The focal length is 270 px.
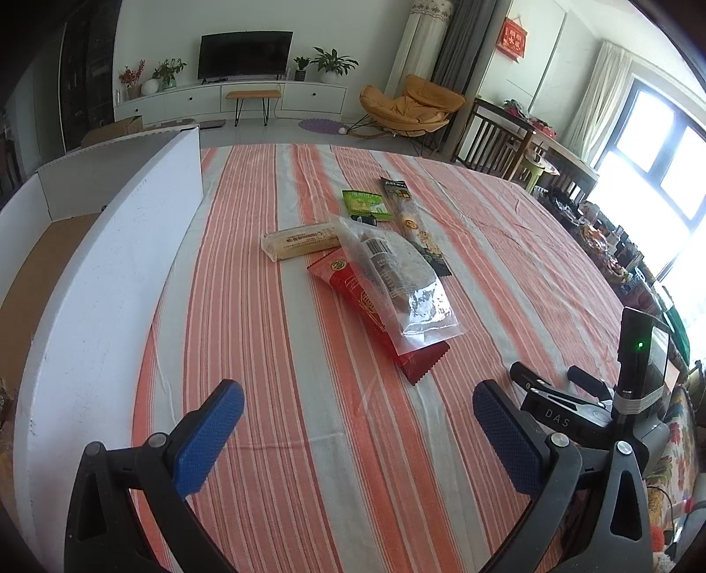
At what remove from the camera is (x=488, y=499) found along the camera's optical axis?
0.15 m

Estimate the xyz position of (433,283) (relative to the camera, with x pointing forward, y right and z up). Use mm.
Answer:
(239, 70, 17)

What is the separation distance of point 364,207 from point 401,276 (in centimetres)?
15.4

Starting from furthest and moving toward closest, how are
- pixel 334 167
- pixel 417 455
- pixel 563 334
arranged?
pixel 334 167, pixel 563 334, pixel 417 455

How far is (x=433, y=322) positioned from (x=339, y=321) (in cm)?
7.7

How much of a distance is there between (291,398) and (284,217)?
212 mm

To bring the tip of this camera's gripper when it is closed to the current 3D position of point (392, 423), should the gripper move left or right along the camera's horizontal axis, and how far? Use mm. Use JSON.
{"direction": "right", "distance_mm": 26}

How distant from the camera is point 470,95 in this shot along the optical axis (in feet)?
5.76

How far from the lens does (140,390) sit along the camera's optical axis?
0.481 ft

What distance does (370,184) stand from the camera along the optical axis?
0.40 meters

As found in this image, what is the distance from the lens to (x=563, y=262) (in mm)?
426

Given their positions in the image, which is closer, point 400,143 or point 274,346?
point 274,346

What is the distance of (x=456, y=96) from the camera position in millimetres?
1740

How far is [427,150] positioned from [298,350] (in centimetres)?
262.7

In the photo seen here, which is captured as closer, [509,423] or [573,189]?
[509,423]

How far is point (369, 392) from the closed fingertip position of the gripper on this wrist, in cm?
7.2

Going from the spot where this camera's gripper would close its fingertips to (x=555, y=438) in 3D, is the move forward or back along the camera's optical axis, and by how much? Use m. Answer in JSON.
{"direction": "back", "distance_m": 0.070}

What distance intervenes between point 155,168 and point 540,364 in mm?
426

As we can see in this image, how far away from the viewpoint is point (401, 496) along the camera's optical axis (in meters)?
0.15

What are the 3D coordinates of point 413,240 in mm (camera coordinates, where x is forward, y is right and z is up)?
(304, 66, 71)

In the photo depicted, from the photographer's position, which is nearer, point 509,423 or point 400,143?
point 509,423

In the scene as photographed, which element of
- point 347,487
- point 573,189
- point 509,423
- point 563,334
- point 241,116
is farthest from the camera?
point 573,189

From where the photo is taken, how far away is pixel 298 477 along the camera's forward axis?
14.5cm

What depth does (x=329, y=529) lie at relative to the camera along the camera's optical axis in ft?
0.41

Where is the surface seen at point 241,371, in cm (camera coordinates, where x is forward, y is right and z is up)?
(18.1, -8.4, -5.0)

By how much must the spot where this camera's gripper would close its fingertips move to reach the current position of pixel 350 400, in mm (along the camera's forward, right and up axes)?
(56, -4, -36)

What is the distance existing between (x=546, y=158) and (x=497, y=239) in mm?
3320
